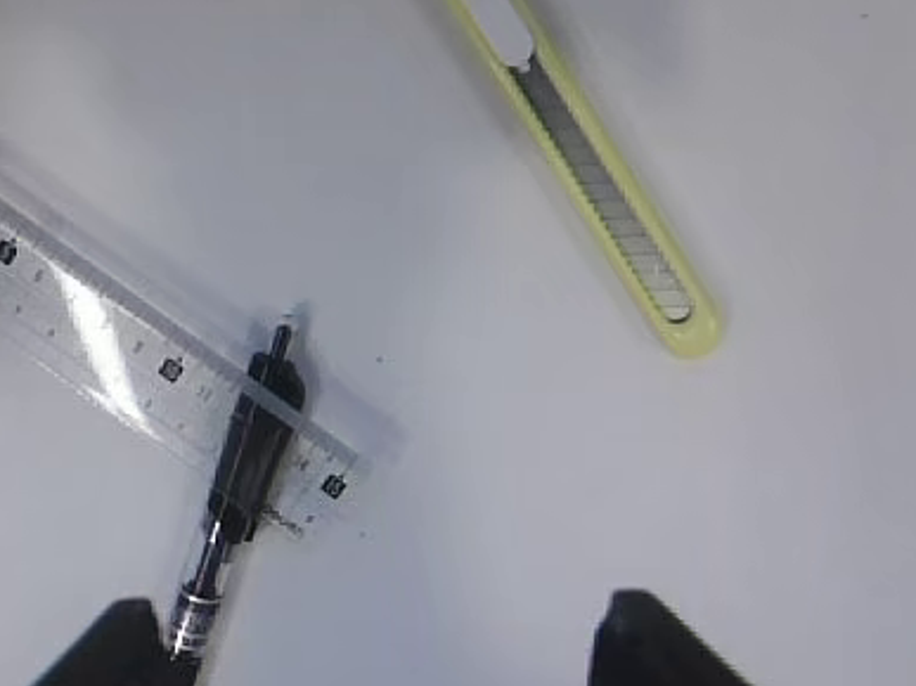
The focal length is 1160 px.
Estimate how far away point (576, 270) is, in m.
0.28
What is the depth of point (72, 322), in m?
0.29
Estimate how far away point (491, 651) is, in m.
0.30
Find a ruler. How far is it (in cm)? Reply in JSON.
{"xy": [88, 325], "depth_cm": 29.0}
